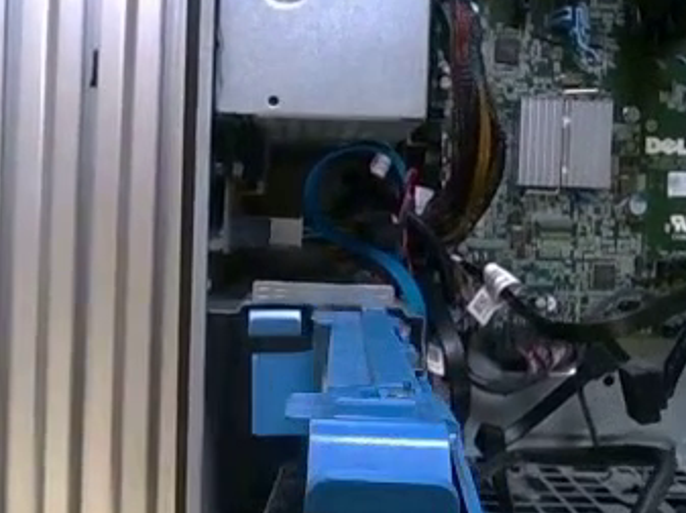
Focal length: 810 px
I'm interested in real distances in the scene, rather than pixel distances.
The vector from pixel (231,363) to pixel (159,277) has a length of 158 mm.
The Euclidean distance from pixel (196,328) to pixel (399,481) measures 138 mm.
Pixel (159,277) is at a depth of 405 mm.
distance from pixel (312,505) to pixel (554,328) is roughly 186 mm
